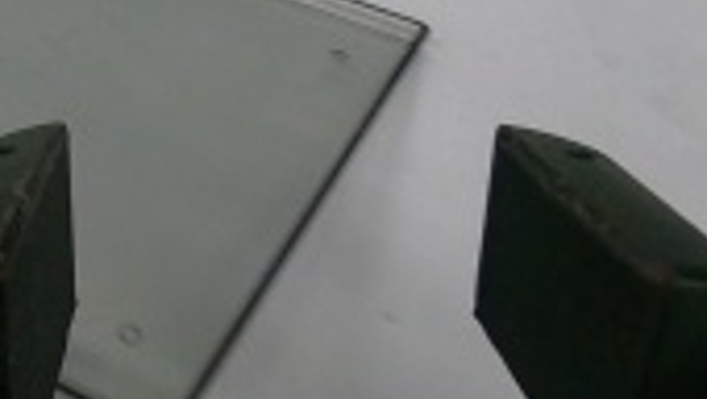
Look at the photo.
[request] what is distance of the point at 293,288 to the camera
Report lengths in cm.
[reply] 17.7
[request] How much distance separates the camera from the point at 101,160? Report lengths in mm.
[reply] 187
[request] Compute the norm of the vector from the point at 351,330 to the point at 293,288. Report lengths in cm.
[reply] 1.4
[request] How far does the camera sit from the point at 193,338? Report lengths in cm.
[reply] 16.9
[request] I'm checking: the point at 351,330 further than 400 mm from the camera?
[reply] no
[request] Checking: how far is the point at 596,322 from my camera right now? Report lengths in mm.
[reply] 79
